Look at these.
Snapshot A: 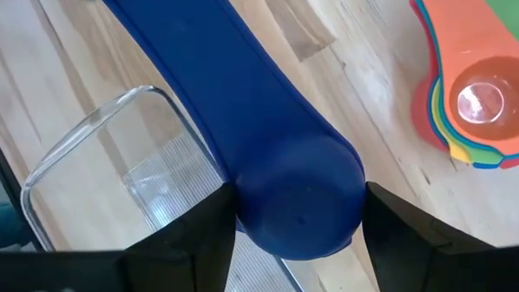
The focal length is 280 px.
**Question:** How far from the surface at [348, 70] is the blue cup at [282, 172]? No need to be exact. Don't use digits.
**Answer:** two hundred ten millimetres

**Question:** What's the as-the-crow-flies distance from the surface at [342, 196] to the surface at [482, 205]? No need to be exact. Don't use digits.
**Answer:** two hundred forty-two millimetres

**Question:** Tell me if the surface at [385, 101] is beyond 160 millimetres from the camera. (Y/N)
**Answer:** Y

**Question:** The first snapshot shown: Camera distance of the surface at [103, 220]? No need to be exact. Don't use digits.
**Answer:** three hundred thirty-two millimetres

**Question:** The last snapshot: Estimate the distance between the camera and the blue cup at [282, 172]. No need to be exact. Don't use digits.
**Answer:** ninety-one millimetres

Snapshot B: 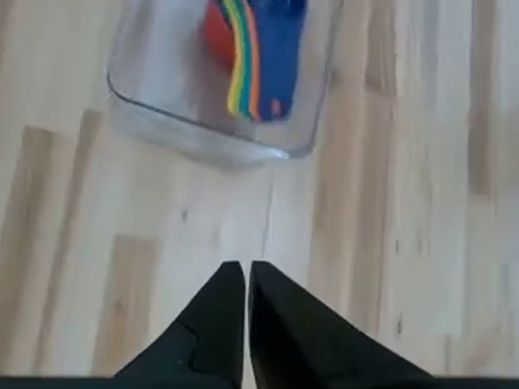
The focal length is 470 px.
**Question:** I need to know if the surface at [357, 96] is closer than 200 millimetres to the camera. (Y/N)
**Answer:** N

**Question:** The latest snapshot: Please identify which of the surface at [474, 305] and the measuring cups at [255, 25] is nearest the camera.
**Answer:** the measuring cups at [255, 25]

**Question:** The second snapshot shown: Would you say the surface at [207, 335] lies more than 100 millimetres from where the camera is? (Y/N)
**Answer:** N

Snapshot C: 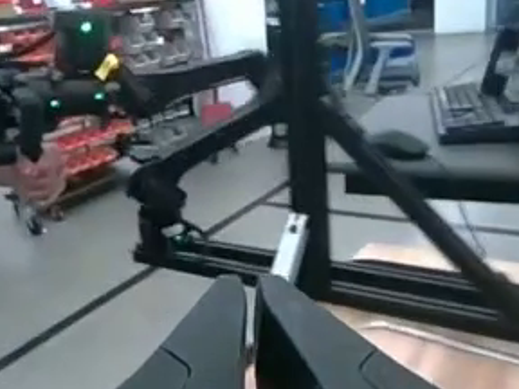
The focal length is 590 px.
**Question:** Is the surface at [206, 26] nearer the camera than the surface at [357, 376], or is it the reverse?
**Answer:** the surface at [357, 376]

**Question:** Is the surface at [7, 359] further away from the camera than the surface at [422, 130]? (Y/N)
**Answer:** Y

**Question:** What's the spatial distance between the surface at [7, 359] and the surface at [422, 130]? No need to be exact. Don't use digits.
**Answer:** one thousand five hundred fifty-nine millimetres

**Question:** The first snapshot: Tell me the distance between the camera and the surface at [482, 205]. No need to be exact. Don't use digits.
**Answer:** two hundred fifty millimetres

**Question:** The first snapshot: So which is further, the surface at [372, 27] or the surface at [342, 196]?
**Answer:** the surface at [372, 27]

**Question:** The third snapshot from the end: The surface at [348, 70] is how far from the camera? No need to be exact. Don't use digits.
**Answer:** two hundred sixty-nine millimetres

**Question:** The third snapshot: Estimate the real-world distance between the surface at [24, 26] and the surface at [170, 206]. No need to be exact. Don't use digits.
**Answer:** two thousand five hundred thirty-one millimetres

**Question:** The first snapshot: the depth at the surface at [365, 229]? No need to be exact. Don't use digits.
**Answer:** ninety-two millimetres

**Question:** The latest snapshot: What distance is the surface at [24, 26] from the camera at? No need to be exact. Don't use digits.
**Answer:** two thousand eight hundred sixty-eight millimetres

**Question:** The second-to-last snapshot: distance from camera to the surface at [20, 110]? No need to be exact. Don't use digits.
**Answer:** three hundred sixty millimetres

